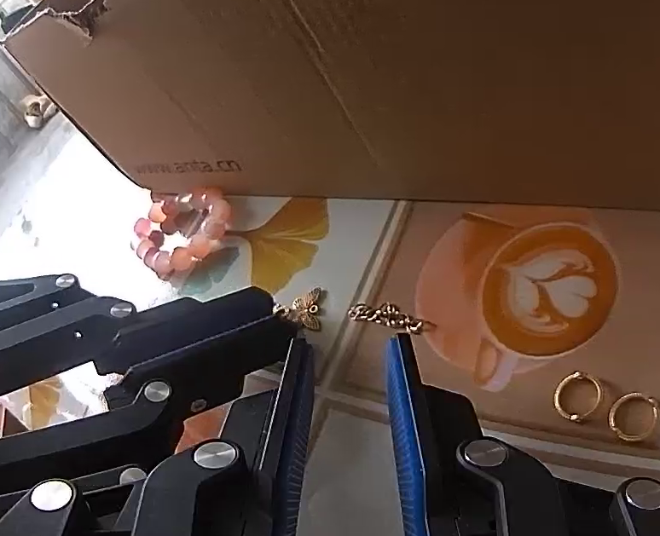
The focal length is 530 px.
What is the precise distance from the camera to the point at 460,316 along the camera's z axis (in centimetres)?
15.0

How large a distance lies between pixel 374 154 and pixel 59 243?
8.68 inches

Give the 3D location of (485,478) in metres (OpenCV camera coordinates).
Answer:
(0.024, 0.033, 0.075)

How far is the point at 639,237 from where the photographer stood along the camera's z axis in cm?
13.5

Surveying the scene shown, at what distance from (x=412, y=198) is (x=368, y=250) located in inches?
0.96

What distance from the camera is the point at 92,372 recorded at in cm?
21.1

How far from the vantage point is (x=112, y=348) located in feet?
0.488

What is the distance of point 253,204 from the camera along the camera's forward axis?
0.223 metres

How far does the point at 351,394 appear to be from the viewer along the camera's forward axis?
0.152 m

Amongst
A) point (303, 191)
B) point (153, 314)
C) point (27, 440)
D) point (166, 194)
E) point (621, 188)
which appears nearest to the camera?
point (27, 440)

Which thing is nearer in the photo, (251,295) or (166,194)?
(251,295)

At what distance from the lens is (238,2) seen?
0.414 feet

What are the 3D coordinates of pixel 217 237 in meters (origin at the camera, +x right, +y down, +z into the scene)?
(-0.048, -0.013, 0.219)

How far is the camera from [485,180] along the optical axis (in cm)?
15.6

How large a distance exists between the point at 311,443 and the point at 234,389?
0.028 metres

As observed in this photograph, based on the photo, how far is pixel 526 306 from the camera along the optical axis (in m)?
0.142

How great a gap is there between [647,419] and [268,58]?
14.3cm

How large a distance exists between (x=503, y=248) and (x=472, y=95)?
51mm

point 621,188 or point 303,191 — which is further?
point 303,191

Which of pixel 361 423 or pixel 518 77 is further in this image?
pixel 361 423

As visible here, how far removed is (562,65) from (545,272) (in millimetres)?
62

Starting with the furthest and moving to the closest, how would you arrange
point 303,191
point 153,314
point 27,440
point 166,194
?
point 166,194 > point 303,191 > point 153,314 > point 27,440

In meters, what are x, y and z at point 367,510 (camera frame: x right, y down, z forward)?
(0.009, 0.065, 0.130)
